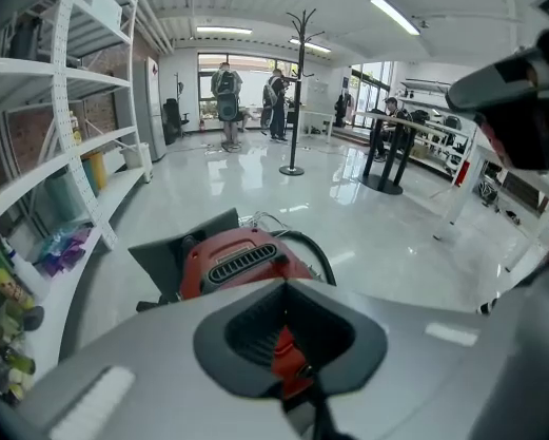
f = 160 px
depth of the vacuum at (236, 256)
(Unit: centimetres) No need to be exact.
23 centimetres
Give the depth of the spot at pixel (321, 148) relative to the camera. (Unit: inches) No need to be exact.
114 inches
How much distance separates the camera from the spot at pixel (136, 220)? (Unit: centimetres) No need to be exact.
95 centimetres
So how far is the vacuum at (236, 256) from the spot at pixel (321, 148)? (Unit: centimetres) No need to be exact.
319 centimetres
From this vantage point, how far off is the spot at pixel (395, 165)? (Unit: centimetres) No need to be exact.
242 centimetres
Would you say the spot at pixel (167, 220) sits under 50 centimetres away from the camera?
nope
